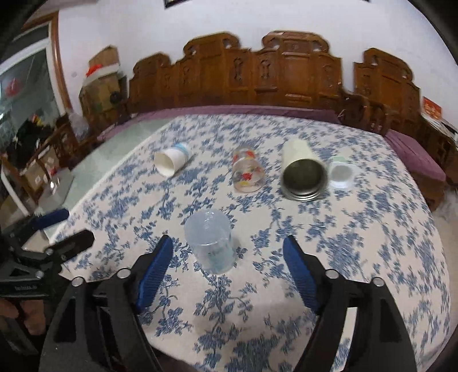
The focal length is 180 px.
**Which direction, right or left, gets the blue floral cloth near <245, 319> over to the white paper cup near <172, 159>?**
left

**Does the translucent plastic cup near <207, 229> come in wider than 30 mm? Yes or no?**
Yes.

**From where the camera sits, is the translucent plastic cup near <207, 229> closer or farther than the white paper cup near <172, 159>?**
closer

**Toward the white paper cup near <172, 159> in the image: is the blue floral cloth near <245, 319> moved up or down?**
up

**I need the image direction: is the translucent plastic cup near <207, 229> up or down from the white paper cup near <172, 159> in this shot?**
down

